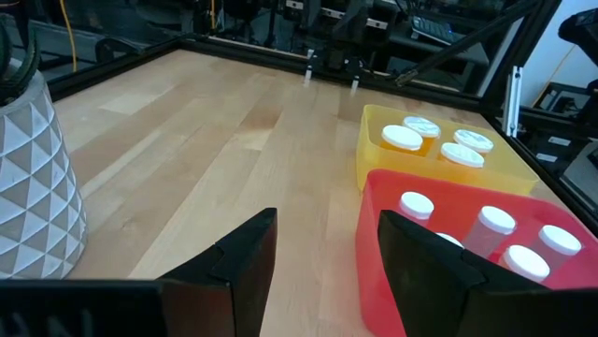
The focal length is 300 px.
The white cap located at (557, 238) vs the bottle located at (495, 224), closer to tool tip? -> The bottle
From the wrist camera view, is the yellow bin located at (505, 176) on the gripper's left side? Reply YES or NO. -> NO
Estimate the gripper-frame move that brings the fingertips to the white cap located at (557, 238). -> Right: 19.3cm, down: 7.5cm, forward: 11.0cm
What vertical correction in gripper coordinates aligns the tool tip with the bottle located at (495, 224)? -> Down: 6.7cm
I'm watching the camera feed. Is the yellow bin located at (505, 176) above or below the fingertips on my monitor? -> Above
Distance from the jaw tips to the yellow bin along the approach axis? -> About 19.0cm
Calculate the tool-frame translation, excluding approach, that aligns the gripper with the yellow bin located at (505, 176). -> Right: 19.7cm, down: 5.3cm
